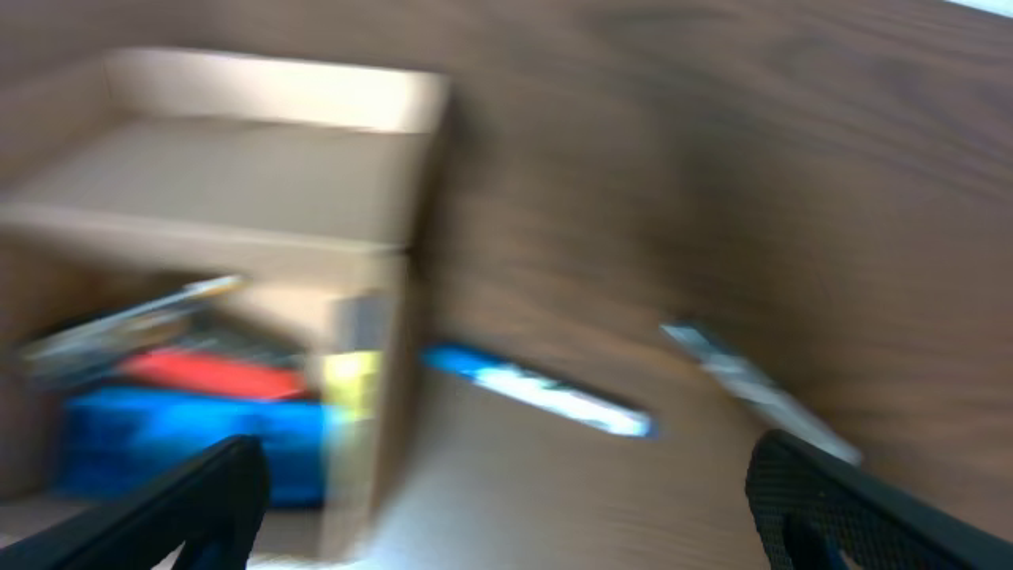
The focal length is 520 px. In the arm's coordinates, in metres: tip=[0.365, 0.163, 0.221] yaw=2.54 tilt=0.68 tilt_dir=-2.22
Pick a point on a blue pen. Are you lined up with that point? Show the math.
Blue pen: at (538, 393)
Where the gripper would land if it went straight down: (490, 431)
Gap right in the image ~ 0.029 m
Gap up in the image ~ 0.023 m
Image right, in the arm's axes = (cos(yaw), sin(yaw)) = (cos(2.54), sin(2.54)) = (-0.824, 0.566)
Image up, in the arm's axes = (-sin(yaw), cos(yaw)) = (-0.566, -0.824)
Move = gap right * image right + gap up * image up = 0.029 * (-0.824, 0.566) + 0.023 * (-0.566, -0.824) = (-0.037, -0.003) m
Goal = tip + move = (0.365, 0.163) + (-0.037, -0.003) = (0.328, 0.160) m
Distance to move = sqrt((-0.037)**2 + (-0.003)**2) = 0.037 m
Lined up (within 0.02 m)? 0.037 >= 0.02, so no
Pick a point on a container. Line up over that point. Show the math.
Container: at (254, 174)
Where the gripper would land if it went straight down: (490, 431)
Gap right in the image ~ -0.130 m
Gap up in the image ~ 0.135 m
Image right, in the arm's axes = (cos(yaw), sin(yaw)) = (cos(2.54), sin(2.54)) = (-0.824, 0.566)
Image up, in the arm's axes = (-sin(yaw), cos(yaw)) = (-0.566, -0.824)
Move = gap right * image right + gap up * image up = -0.130 * (-0.824, 0.566) + 0.135 * (-0.566, -0.824) = (0.031, -0.185) m
Goal = tip + move = (0.365, 0.163) + (0.031, -0.185) = (0.396, -0.022) m
Distance to move = sqrt(0.031**2 + (-0.185)**2) = 0.188 m
Lined up to begin with (within 0.02 m)? 0.188 >= 0.02, so no
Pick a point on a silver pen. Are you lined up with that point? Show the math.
Silver pen: at (760, 388)
Where the gripper would land if it went straight down: (490, 431)
Gap right in the image ~ 0.168 m
Gap up in the image ~ 0.026 m
Image right, in the arm's axes = (cos(yaw), sin(yaw)) = (cos(2.54), sin(2.54)) = (-0.824, 0.566)
Image up, in the arm's axes = (-sin(yaw), cos(yaw)) = (-0.566, -0.824)
Move = gap right * image right + gap up * image up = 0.168 * (-0.824, 0.566) + 0.026 * (-0.566, -0.824) = (-0.153, 0.074) m
Goal = tip + move = (0.365, 0.163) + (-0.153, 0.074) = (0.212, 0.237) m
Distance to move = sqrt((-0.153)**2 + 0.074**2) = 0.170 m
Lined up (within 0.02 m)? 0.170 >= 0.02, so no
